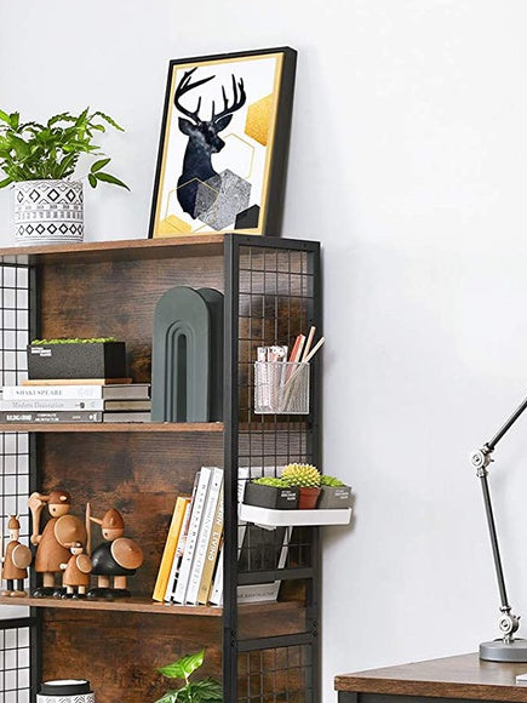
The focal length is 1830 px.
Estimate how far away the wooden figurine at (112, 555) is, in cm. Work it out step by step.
Endpoints: (112, 508), (119, 593)
Actual span: about 19.2 cm
Span in pixels = sqrt((119 - 112)^2 + (593 - 508)^2) = 85 px
Distance from the camera = focal length * actual span / span in pixels = 1830 * 19.2 / 85 = 413.4 cm
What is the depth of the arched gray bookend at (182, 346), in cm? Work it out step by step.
Endpoints: (188, 286), (186, 422)
Actual span: about 28.8 cm
Span in pixels = sqrt((188 - 186)^2 + (422 - 286)^2) = 136 px
Distance from the camera = focal length * actual span / span in pixels = 1830 * 28.8 / 136 = 387.5 cm
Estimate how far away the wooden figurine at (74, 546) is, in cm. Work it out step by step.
Endpoints: (71, 513), (76, 596)
Actual span: about 18.9 cm
Span in pixels = sqrt((76 - 71)^2 + (596 - 513)^2) = 83 px
Distance from the camera = focal length * actual span / span in pixels = 1830 * 18.9 / 83 = 416.7 cm
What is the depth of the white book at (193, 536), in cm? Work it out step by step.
Endpoints: (202, 467), (182, 605)
Actual span: about 29.8 cm
Span in pixels = sqrt((202 - 182)^2 + (605 - 467)^2) = 139 px
Distance from the camera = focal length * actual span / span in pixels = 1830 * 29.8 / 139 = 392.3 cm
